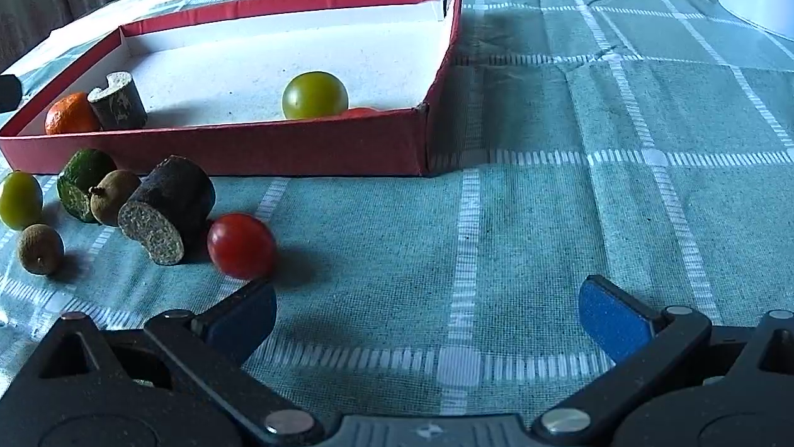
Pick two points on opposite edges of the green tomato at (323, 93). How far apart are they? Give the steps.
Physical size ≈ 3.2 cm
Edges: (283, 97), (346, 91)
Apparent size = √((346 − 283)² + (97 − 91)²) = 63 px
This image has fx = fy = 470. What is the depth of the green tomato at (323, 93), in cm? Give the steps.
Depth = focal length × physical size ÷ apparent size = 470 × 3.2 ÷ 63 = 23.9 cm
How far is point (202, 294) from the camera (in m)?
0.167
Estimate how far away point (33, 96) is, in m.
0.270
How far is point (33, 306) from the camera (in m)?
0.157
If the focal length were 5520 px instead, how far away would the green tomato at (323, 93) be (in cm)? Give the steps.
Depth = focal length × physical size ÷ apparent size = 5520 × 3.2 ÷ 63 = 280.4 cm
